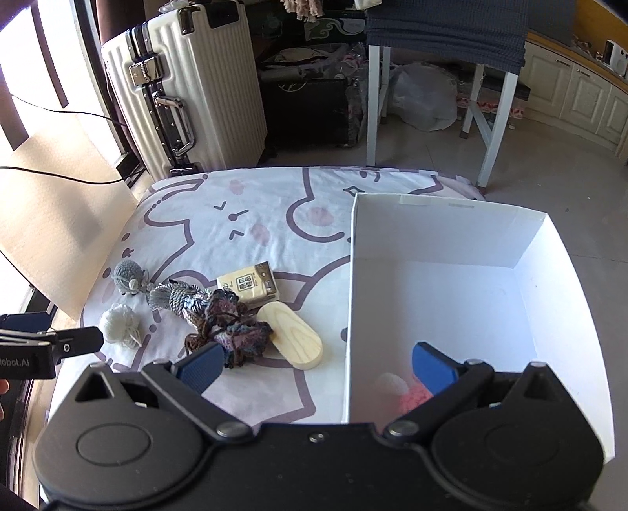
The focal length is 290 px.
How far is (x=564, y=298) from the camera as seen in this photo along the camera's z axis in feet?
0.823

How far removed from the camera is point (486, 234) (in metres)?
0.336

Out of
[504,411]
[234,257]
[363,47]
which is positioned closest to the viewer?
[504,411]

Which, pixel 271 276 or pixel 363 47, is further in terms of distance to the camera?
pixel 363 47

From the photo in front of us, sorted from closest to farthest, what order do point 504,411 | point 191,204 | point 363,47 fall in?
point 504,411, point 191,204, point 363,47

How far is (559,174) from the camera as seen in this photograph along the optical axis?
80.7 cm

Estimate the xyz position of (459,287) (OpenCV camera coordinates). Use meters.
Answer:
(0.189, 0.020, 0.365)

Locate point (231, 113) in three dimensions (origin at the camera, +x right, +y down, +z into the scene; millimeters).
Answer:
(-197, -354, 561)

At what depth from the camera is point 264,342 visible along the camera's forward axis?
313 millimetres

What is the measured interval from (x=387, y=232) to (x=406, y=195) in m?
0.060

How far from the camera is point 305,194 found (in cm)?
49.5

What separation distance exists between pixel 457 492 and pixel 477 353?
0.327 metres

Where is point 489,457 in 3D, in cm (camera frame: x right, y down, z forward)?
(3.3, 3.6, 4.1)

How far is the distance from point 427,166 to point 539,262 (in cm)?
60.1

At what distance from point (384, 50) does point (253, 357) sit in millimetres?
1002

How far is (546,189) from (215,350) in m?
1.087

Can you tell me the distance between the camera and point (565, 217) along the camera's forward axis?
0.669 m

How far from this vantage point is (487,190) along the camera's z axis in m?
0.742

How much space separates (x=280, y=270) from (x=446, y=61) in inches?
44.79

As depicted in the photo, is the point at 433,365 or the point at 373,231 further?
the point at 373,231

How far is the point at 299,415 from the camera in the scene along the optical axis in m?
0.286

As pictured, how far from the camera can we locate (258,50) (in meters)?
0.881

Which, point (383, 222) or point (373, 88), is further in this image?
point (373, 88)
